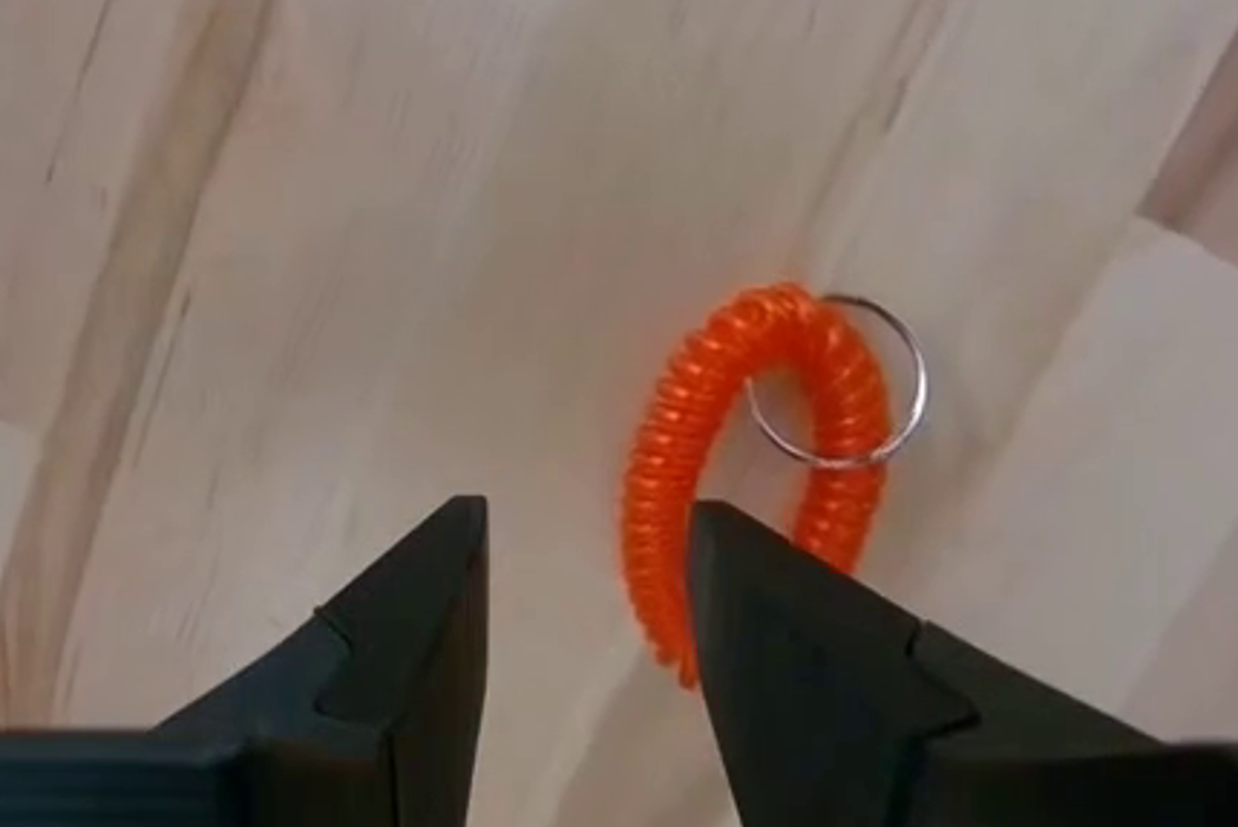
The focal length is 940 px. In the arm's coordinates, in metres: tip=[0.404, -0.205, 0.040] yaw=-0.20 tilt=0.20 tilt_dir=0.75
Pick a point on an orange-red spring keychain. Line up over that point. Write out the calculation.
Orange-red spring keychain: pixel (755, 459)
Going straight down, the gripper lands at: (563, 478)
Gap right in the picture ≈ 0.028 m
Gap up in the picture ≈ 0.003 m
Picture right, in the arm's axes = (cos(yaw), sin(yaw)) = (cos(-0.20), sin(-0.20)) = (0.980, -0.199)
Picture up, in the arm's axes = (-sin(yaw), cos(yaw)) = (0.199, 0.980)
Move = gap right × picture right + gap up × picture up = 0.028 × (0.980, -0.199) + 0.003 × (0.199, 0.980) = (0.028, -0.003) m
Target = tip + move = (0.404, -0.205) + (0.028, -0.003) = (0.432, -0.208) m
Length of the move = √(0.028² + (-0.003)²) = 0.028 m
Lined up already (within 0.02 m)? 0.028 ≥ 0.02, so no
